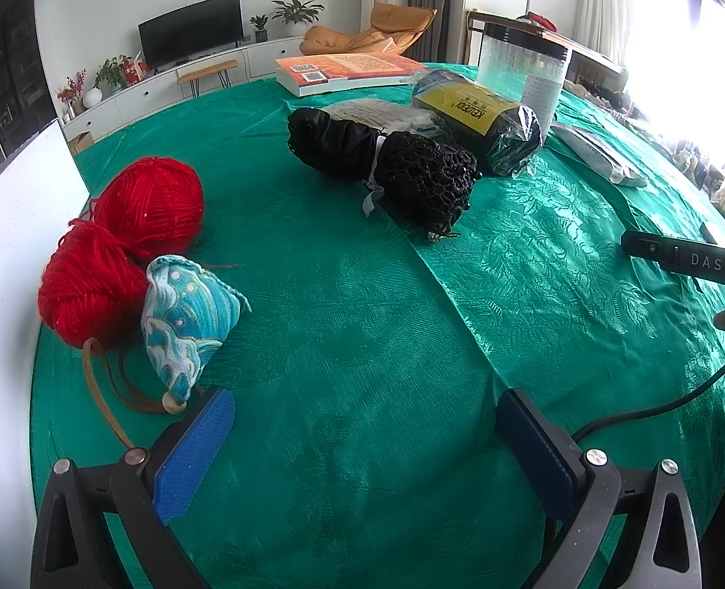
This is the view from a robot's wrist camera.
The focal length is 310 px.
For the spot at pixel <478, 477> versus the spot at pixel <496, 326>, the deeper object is the spot at pixel <496, 326>.
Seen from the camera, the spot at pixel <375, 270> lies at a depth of 0.151 m.
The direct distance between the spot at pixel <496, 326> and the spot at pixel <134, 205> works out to 0.178 m.
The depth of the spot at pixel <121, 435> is 0.096 m.
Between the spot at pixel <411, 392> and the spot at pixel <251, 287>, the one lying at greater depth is the spot at pixel <251, 287>.
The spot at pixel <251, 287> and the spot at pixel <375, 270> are 0.062 m apart.
